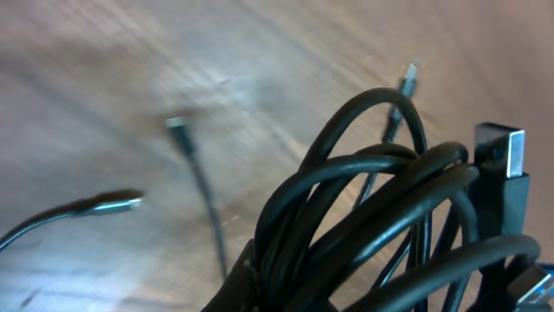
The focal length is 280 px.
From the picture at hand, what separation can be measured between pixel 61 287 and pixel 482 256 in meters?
0.245

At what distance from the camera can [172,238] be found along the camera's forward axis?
219mm

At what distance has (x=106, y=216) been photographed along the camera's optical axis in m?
0.198

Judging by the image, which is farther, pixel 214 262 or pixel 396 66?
pixel 396 66

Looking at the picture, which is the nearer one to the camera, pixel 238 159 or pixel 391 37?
pixel 238 159

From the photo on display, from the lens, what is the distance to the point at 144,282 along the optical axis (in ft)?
0.705

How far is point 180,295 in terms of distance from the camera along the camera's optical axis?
228mm

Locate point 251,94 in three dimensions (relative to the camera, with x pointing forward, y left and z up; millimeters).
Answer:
(227, 21, 49)

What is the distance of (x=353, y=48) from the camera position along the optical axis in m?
0.260

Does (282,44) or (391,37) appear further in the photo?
(391,37)

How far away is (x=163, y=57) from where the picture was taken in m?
0.198

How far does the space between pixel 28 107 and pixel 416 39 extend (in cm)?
33.3

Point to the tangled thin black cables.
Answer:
(372, 216)

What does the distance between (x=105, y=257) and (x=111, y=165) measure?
6.7 centimetres

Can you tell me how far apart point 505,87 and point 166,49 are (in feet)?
1.346

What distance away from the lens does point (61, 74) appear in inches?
6.93

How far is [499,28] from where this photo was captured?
34.0cm

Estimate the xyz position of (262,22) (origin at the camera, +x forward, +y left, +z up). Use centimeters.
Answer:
(22.2, 1.2, 10.6)
